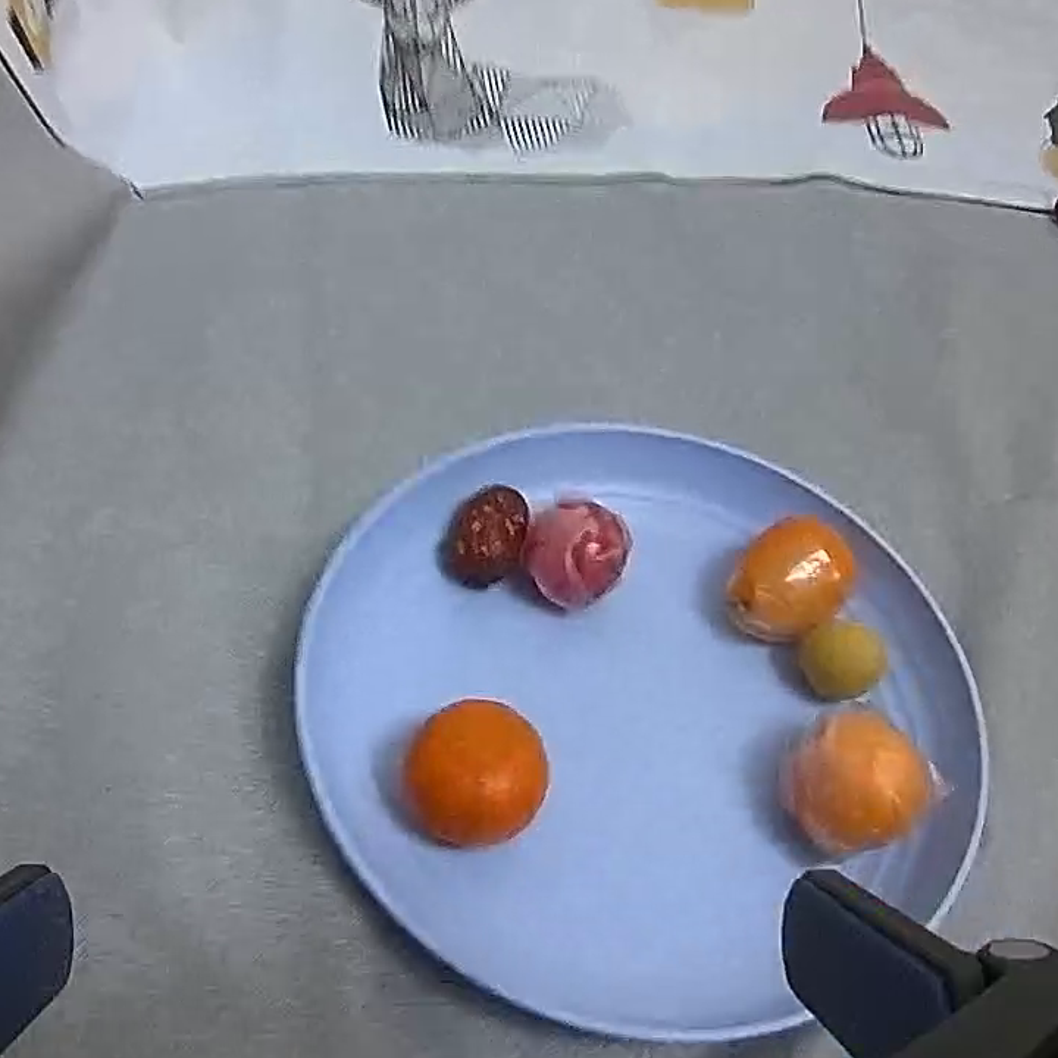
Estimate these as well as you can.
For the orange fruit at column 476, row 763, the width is 0.037 m.
